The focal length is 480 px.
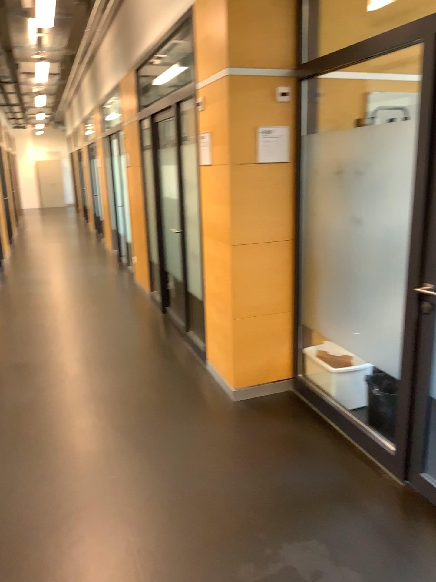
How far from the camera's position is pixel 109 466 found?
2.63 metres

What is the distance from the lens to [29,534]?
2.16 meters

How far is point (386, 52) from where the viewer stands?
7.52ft

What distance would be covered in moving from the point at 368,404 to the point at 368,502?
0.61m

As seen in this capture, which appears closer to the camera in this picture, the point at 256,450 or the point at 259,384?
the point at 256,450

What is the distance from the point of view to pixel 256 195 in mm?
3080

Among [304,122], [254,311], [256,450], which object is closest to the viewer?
[256,450]

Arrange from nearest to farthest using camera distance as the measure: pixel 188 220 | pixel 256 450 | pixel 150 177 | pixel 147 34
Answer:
pixel 256 450 → pixel 188 220 → pixel 147 34 → pixel 150 177

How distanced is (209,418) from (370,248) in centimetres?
147

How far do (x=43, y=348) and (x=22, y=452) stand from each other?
5.51 ft

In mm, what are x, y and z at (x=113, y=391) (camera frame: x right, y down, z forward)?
(-748, 768, 3500)

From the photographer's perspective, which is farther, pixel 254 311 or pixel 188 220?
pixel 188 220

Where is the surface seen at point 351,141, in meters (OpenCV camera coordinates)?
(0.71, -0.75, 2.55)

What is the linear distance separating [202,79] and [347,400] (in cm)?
220

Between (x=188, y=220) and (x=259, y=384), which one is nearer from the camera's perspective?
(x=259, y=384)

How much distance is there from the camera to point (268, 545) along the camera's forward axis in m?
2.06

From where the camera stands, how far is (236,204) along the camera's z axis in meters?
3.08

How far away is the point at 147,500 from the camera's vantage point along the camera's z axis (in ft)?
7.73

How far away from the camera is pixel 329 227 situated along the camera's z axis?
281 centimetres

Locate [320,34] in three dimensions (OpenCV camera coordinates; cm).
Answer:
(67, -163, 315)

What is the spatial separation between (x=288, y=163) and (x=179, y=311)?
1.70 m

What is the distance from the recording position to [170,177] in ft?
14.0

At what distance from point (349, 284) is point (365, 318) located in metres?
0.24
